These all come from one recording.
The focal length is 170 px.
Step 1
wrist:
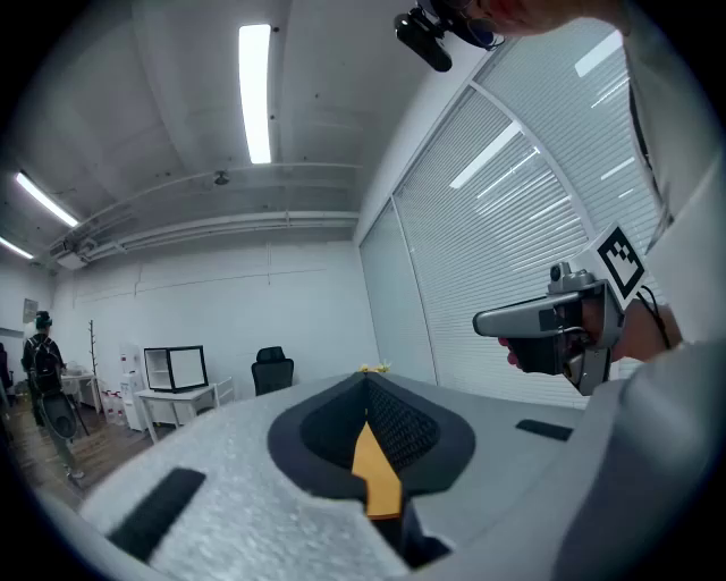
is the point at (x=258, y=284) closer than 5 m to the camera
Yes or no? Yes
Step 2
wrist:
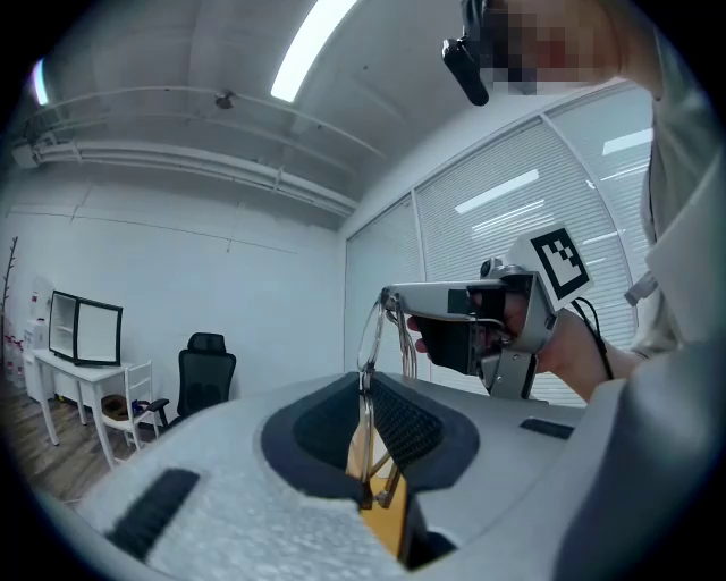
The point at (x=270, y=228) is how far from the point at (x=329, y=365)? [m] approx 1.81 m
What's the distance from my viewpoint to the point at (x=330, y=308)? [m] About 2.07 m from the camera.
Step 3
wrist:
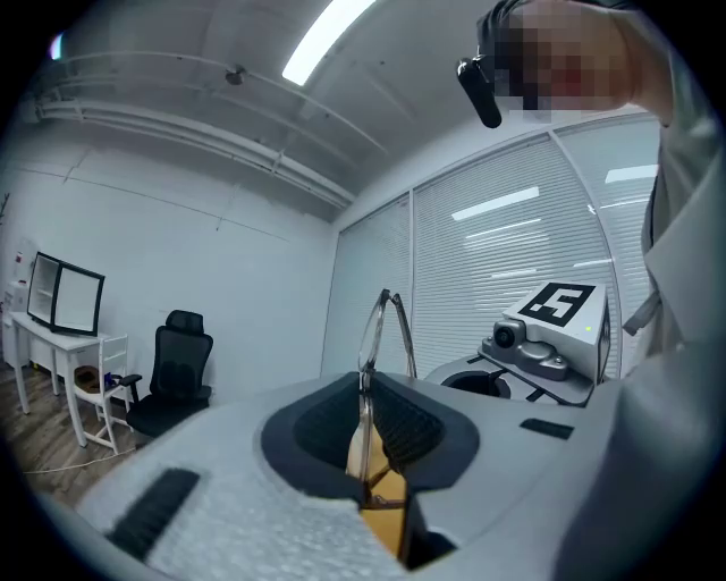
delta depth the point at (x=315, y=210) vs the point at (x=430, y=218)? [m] Estimated 1.07 m.
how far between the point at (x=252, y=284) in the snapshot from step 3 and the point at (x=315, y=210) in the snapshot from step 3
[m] Around 1.30 m, point to point.
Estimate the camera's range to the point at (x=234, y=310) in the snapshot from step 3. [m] Close to 1.49 m.
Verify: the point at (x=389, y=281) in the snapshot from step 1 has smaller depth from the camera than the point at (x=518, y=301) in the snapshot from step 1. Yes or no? No
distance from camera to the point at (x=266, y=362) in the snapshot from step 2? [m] Estimated at 1.58 m.
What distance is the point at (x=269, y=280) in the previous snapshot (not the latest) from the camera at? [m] Approximately 1.77 m.
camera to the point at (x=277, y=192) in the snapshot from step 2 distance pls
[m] 1.67 m from the camera.
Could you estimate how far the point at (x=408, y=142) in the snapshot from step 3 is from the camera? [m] About 1.47 m from the camera.
